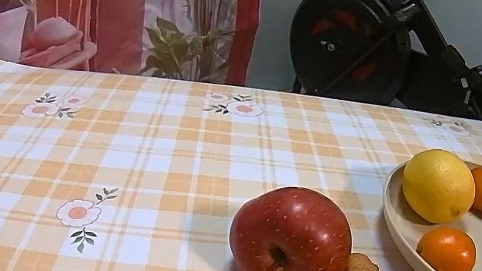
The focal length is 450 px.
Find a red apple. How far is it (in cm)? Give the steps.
Location: (289, 239)
Edges: (235, 259), (347, 222)
Size in the image = √((347 - 235)² + (259 - 222)²) = 118 px
True size ≈ 6.4 cm
Distance from the camera = focal length · true size / size in the image = 450 · 6.4 / 118 = 24.4 cm
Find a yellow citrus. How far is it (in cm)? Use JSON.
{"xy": [437, 180], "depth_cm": 29.9}
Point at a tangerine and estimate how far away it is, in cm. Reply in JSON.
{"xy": [447, 250], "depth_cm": 25.7}
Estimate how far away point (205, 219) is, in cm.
30.3
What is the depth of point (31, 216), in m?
0.279
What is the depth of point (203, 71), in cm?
97.5
